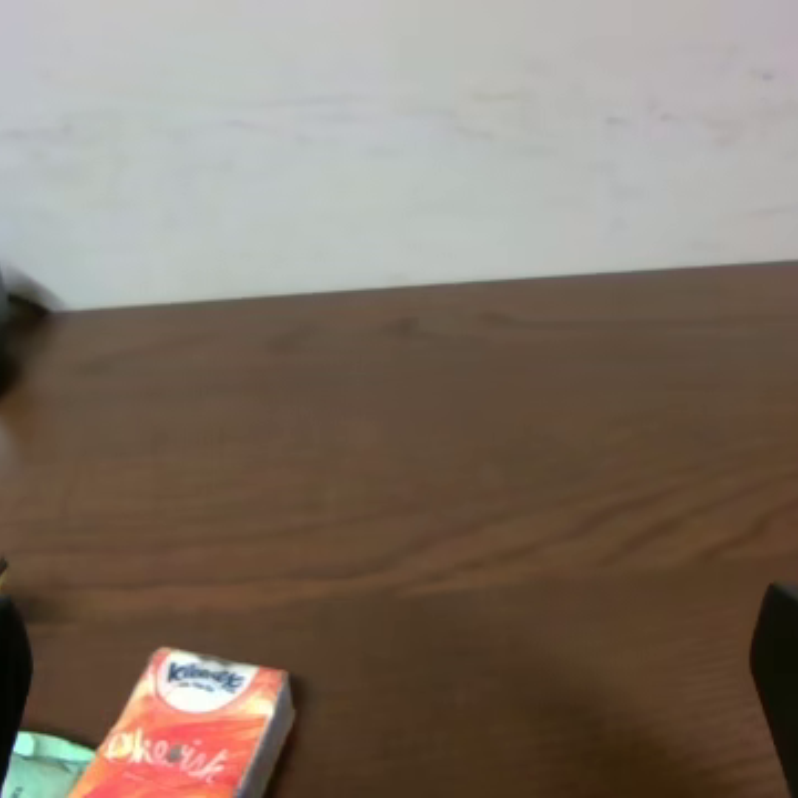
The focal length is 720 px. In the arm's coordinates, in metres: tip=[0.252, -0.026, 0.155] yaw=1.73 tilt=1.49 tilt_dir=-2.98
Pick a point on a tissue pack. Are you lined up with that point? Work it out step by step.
Tissue pack: pixel (196, 721)
Spot straight below the gripper: below the image
Error right in the image: about -0.066 m
Error up in the image: about 0.088 m
Image right, in the arm's axes = (cos(yaw), sin(yaw)) = (cos(1.73), sin(1.73)) = (-0.159, 0.987)
Image up, in the arm's axes = (-sin(yaw), cos(yaw)) = (-0.987, -0.159)
Move = error right * image right + error up * image up = -0.066 * (-0.159, 0.987) + 0.088 * (-0.987, -0.159) = (-0.076, -0.079) m
Goal = tip + move = (0.252, -0.026) + (-0.076, -0.079) = (0.176, -0.105) m
Distance to move = sqrt((-0.076)^2 + (-0.079)^2) = 0.110 m
Lined up (within 0.02 m)? 0.110 >= 0.02, so no
